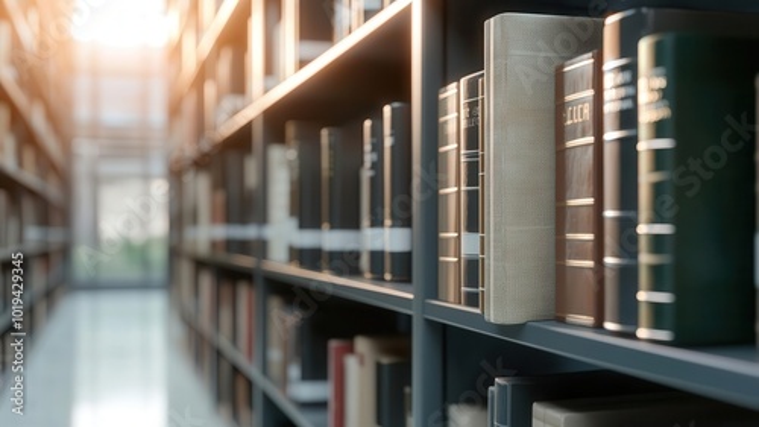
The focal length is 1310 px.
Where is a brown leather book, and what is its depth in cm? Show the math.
Pixel: (577, 190)
Opposite edges: (577, 56), (580, 324)
Apparent size = √((580 − 577)² + (324 − 56)²) = 268 px
Real size ≈ 22.8 cm
Depth = focal length × real size / apparent size = 1310 × 22.8 / 268 = 111.4 cm
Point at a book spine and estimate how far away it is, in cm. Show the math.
Pixel: (621, 172)
Opposite edges: (621, 17), (621, 330)
Apparent size = 330 − 17 = 313 px
Real size ≈ 25.2 cm
Depth = focal length × real size / apparent size = 1310 × 25.2 / 313 = 105.5 cm
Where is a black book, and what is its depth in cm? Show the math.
Pixel: (471, 187)
Opposite edges: (468, 306), (471, 75)
Apparent size = √((471 − 468)² + (306 − 75)²) = 231 px
Real size ≈ 22.7 cm
Depth = focal length × real size / apparent size = 1310 × 22.7 / 231 = 128.7 cm
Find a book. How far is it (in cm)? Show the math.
Pixel: (522, 157)
Opposite edges: (513, 321), (532, 17)
Apparent size = √((532 − 513)² + (321 − 17)²) = 305 px
Real size ≈ 27.2 cm
Depth = focal length × real size / apparent size = 1310 × 27.2 / 305 = 116.8 cm
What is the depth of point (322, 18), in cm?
200.2
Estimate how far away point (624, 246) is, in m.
1.057
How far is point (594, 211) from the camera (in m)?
1.098
